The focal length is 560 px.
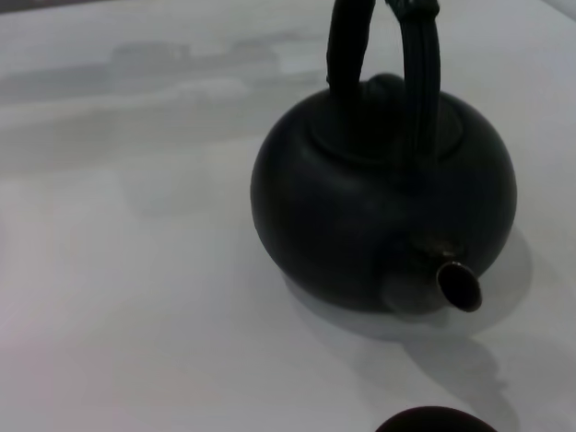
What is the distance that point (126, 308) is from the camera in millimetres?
305

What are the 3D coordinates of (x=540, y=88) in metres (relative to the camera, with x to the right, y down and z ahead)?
(0.203, -0.103, 0.451)

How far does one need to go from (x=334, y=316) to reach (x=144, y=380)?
100mm

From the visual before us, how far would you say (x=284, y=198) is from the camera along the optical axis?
26.2 cm

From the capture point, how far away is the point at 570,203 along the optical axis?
1.146 feet

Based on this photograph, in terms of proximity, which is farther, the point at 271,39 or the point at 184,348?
the point at 271,39

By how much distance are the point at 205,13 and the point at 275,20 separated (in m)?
0.08

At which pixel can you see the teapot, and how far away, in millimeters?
(382, 205), 238 millimeters

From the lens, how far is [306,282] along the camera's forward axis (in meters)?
0.27

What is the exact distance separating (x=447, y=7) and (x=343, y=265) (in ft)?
1.41

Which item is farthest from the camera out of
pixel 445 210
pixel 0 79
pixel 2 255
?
pixel 0 79

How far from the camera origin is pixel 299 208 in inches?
10.09

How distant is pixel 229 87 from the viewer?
1.574ft

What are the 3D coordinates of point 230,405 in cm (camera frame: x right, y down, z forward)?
(-2.6, 8.8, 25.9)

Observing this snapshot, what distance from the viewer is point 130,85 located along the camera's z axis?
19.28 inches

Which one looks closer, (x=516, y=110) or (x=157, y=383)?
(x=157, y=383)

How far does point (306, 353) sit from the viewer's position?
0.28 metres

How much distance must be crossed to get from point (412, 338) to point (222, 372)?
3.77 inches
